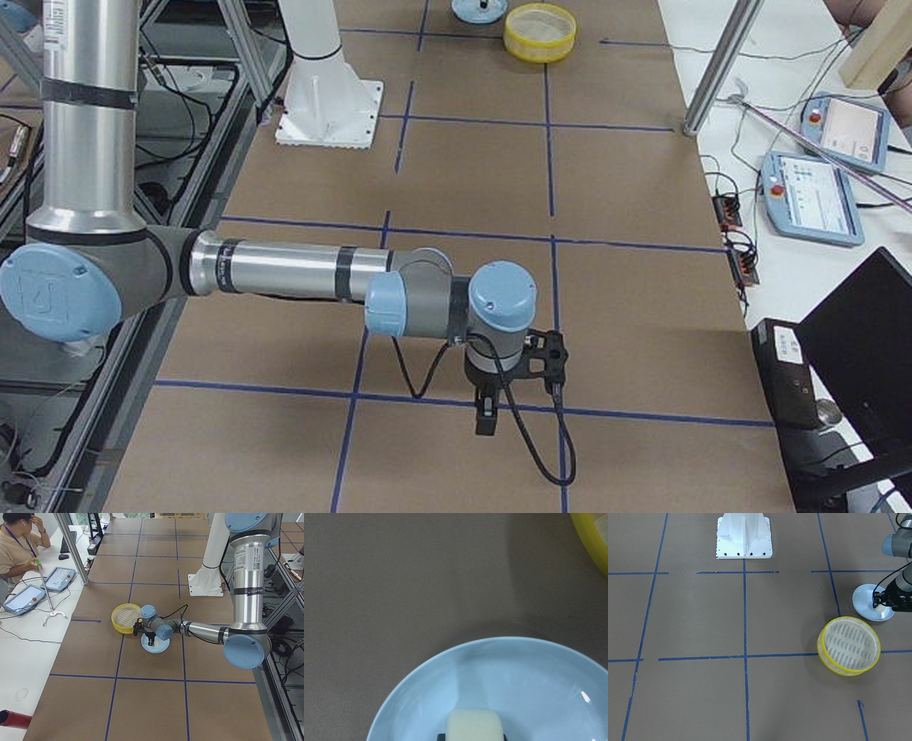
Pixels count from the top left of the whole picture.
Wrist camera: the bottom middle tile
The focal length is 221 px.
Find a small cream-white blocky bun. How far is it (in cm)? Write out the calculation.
Position in the image: (475, 725)
Edges: (446, 724), (500, 724)
Apparent span = 500 - 446 = 54 px
Actual span ≈ 3.3 cm
Depth = focal length * actual span / apparent span = 221 * 3.3 / 54 = 13.5 cm
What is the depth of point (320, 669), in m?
0.157
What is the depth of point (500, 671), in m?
0.150
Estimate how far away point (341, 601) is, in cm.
15.3
